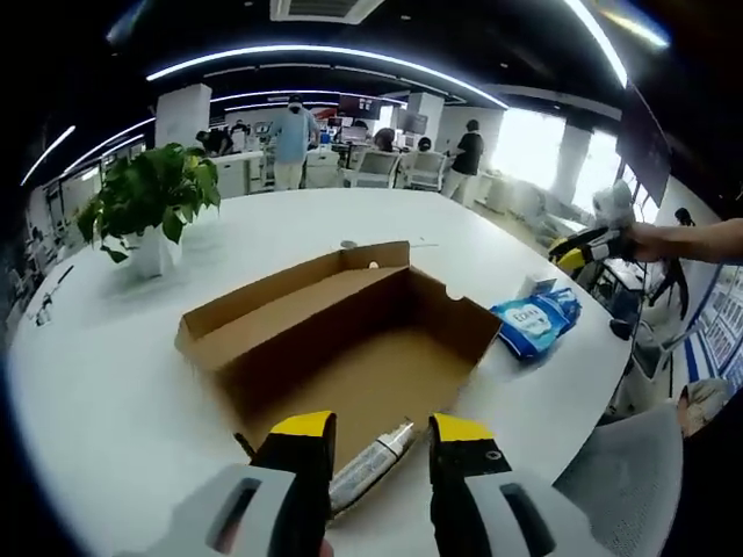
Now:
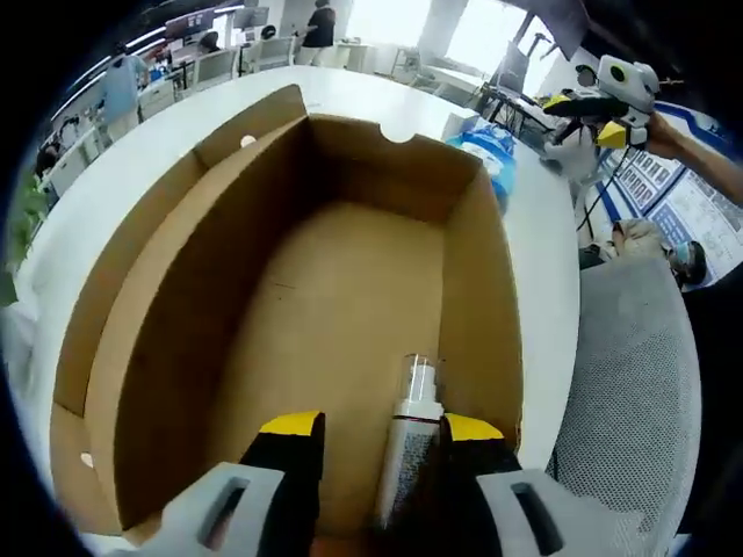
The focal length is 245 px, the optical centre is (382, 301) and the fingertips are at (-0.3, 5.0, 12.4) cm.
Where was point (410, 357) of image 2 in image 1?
[404, 422]
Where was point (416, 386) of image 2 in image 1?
[397, 433]
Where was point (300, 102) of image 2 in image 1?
[407, 256]
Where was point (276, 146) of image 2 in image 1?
[384, 282]
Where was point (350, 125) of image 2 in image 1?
[429, 281]
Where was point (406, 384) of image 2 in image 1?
[393, 429]
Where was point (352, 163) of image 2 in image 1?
[426, 304]
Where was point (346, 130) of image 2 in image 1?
[427, 283]
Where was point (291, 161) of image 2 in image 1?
[391, 292]
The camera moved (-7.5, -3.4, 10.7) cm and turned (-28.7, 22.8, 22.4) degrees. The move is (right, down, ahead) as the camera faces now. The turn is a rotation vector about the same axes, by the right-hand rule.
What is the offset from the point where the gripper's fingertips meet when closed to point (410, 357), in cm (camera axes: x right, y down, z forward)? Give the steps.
Same point in image 1: (404, 422)
Lens distortion: too large to triangulate
Depth ≈ 15.4 cm
Right of the camera = (x − centre x) × depth / focal length = (410 − 382) × 15.4 / 245 = 1.8 cm
Down from the camera = (y − centre y) × depth / focal length = (357 − 301) × 15.4 / 245 = 3.5 cm
Offset = (right, down, depth) − fingertips = (1.8, 3.5, 15.4) − (-0.3, 5.0, 12.4) = (2.1, -1.5, 3.0) cm
Between the fingers? no
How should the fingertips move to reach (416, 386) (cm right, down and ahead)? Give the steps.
Same point in image 1: (397, 433)
Lens distortion: too large to triangulate
Depth ≈ 13.8 cm
Right of the camera ≈ 2.0 cm
Down from the camera ≈ 5.0 cm
Offset = (right, down, depth) − fingertips = (2.0, 5.0, 13.8) − (-0.3, 5.0, 12.4) = (2.3, 0.0, 1.4) cm
Between the fingers? maybe
